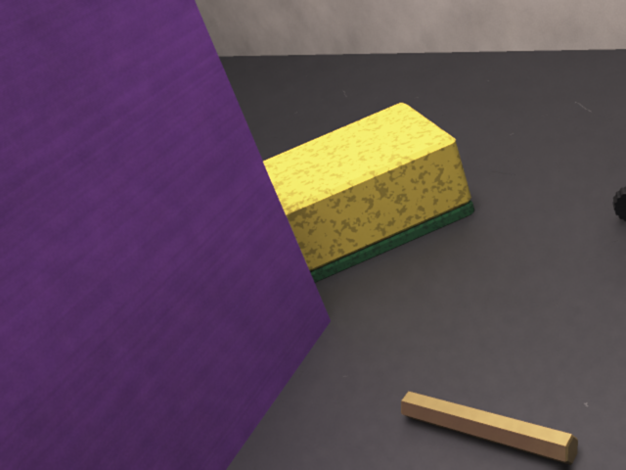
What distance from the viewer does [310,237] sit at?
1.018 feet

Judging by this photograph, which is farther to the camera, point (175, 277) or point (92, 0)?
point (175, 277)

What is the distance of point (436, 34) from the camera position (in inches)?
23.27

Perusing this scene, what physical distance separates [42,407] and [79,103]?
0.082 metres

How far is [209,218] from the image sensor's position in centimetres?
23.4

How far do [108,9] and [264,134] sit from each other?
330 millimetres

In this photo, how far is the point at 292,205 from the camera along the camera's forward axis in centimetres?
30.5

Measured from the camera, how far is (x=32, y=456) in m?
0.179

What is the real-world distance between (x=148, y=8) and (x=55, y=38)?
36mm

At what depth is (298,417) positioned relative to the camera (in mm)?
247

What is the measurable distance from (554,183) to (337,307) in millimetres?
117

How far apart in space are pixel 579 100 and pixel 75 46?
291 mm

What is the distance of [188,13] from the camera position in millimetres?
227

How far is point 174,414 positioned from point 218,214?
0.219 ft

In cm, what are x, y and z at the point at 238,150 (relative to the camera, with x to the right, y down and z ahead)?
(-2.6, -3.0, 24.6)

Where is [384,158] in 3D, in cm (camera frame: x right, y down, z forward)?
(3.2, -3.4, 31.3)

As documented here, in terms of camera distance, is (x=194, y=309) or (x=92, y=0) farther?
(x=194, y=309)

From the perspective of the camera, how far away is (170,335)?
0.717 ft

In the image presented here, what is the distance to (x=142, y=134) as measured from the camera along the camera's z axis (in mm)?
211

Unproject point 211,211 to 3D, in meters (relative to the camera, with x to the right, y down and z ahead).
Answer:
(-0.034, -0.008, 0.234)
